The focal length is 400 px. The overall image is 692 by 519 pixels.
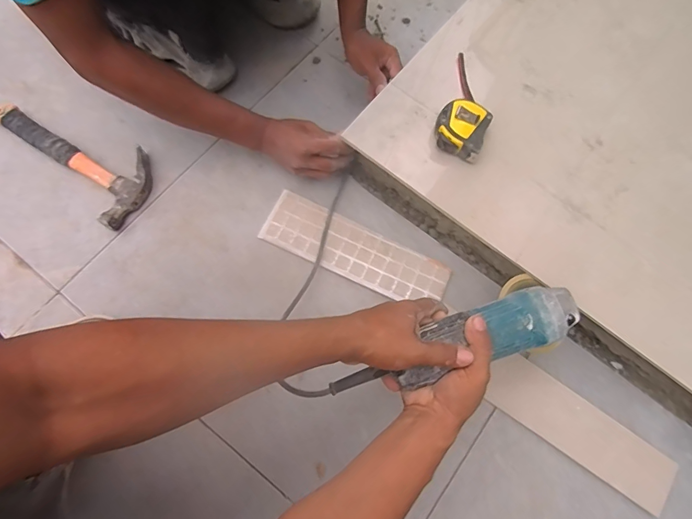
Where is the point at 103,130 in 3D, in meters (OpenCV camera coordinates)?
(-0.405, -0.215, 0.664)

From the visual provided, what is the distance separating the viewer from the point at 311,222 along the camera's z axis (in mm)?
627

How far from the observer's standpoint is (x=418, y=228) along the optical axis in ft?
2.128

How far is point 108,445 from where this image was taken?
0.846ft

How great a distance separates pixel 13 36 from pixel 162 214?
43.2 centimetres

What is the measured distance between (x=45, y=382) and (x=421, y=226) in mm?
528

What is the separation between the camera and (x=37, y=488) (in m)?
0.292

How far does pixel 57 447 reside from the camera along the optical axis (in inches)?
9.13

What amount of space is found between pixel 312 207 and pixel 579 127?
42.1 centimetres

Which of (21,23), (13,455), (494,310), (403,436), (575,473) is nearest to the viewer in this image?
(13,455)

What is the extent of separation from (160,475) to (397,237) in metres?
0.471

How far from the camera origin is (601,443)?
1.771 ft

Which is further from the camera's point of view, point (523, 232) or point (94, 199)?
point (94, 199)

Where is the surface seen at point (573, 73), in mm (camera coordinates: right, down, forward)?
(357, -292, 625)

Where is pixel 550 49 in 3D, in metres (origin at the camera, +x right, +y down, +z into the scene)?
(0.325, -0.335, 0.634)

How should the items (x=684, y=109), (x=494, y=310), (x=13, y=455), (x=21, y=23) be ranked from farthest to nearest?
(x=21, y=23)
(x=684, y=109)
(x=494, y=310)
(x=13, y=455)

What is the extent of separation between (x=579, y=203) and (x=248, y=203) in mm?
492

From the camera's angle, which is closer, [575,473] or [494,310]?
[494,310]

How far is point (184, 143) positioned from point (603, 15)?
739 millimetres

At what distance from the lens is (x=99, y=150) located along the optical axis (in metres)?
0.657

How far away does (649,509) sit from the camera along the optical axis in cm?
52.3

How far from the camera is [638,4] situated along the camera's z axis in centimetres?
68.0

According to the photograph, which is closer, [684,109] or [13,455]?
[13,455]
